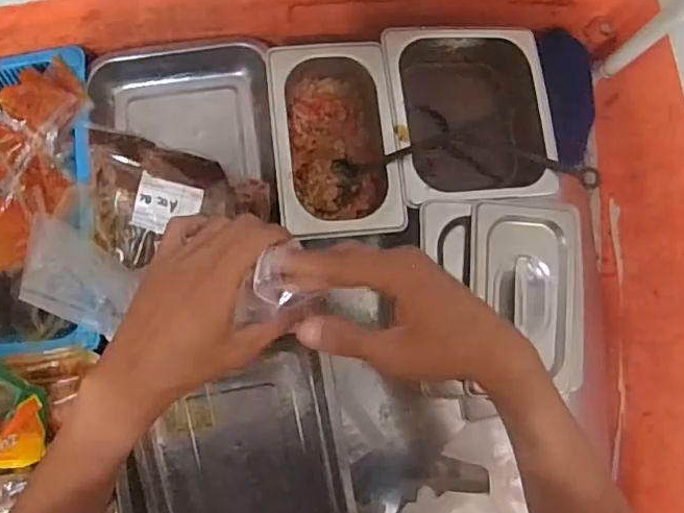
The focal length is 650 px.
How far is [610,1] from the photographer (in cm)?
60.3

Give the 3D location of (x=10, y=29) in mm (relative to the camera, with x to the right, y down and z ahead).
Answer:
(-311, -218, 526)

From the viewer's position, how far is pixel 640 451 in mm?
675

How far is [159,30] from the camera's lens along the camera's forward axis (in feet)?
1.962

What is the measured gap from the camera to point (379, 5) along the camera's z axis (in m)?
0.601

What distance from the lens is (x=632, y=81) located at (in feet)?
2.087

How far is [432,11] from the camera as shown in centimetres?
61.7

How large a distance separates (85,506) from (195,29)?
471 millimetres

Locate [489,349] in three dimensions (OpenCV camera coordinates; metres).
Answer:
(0.088, 0.055, 0.371)

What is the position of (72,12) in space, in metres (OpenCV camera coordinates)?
(-0.243, -0.224, 0.520)

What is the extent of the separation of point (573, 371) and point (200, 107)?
462mm

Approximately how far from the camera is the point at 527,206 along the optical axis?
22.46 inches

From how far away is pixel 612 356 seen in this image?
0.741 metres

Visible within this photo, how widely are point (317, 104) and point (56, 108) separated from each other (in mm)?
256

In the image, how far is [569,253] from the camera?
0.573m
